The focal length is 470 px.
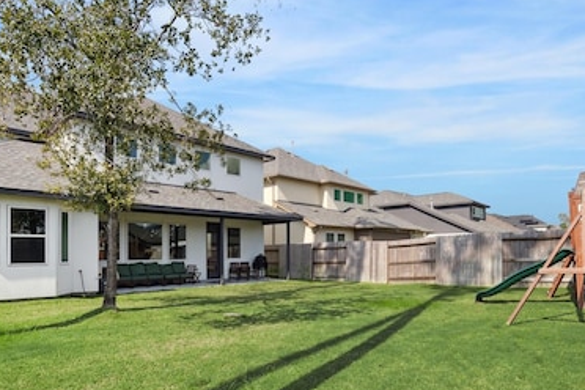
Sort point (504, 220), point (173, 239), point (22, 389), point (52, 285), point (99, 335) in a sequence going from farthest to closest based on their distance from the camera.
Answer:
point (504, 220) > point (173, 239) > point (52, 285) > point (99, 335) > point (22, 389)

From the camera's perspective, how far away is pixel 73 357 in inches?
232

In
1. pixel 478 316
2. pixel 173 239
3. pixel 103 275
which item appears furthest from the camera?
pixel 173 239

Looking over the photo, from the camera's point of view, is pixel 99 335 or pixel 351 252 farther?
pixel 351 252

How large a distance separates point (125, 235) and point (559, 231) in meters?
15.4

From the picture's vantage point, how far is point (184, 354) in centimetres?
611

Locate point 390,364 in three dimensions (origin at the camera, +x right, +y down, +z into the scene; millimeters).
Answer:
(1193, 2086, 5602)

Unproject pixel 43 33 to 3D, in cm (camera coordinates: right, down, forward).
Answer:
(-449, -285, 840)

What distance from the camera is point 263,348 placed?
6.46 metres

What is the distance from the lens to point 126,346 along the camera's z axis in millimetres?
6608

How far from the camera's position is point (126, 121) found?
31.9ft

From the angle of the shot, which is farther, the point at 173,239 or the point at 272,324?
the point at 173,239

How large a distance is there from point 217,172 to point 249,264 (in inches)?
194

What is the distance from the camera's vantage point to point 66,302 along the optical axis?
39.3 ft

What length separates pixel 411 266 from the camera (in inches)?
777

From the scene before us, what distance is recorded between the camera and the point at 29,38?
8394 mm

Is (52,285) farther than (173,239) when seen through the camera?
No

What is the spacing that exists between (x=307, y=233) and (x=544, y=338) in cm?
2128

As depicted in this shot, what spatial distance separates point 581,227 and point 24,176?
14.3m

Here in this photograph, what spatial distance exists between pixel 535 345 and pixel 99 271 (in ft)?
44.7

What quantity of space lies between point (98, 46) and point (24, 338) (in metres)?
5.16

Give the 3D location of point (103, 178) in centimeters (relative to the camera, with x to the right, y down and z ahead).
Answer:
(-384, -31, 921)

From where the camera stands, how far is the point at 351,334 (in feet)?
24.8
